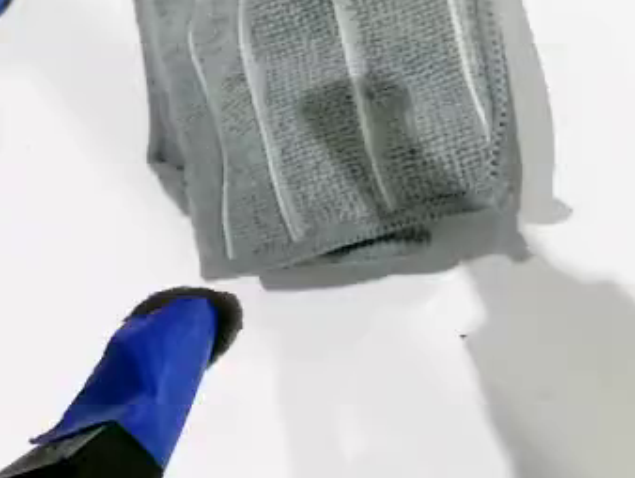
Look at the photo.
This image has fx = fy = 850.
1. Of the surface at (15, 256) and the surface at (495, 277), which has the smaller depth? Answer in a sentence.
The surface at (495, 277) is nearer.
2. Please report the distance between the lens and the surface at (562, 89). Tell me briefly.
Approximately 17.8 centimetres.
3. Estimate depth: the surface at (570, 187). Tell me briefly.
Around 18.2 centimetres.
4. So how far away from us is the surface at (325, 446) in this picture? Tell me briefly.
Somewhere near 23.9 centimetres.
5. distance camera the surface at (339, 454)
Answer in a sentence.
It's 23.6 centimetres away.
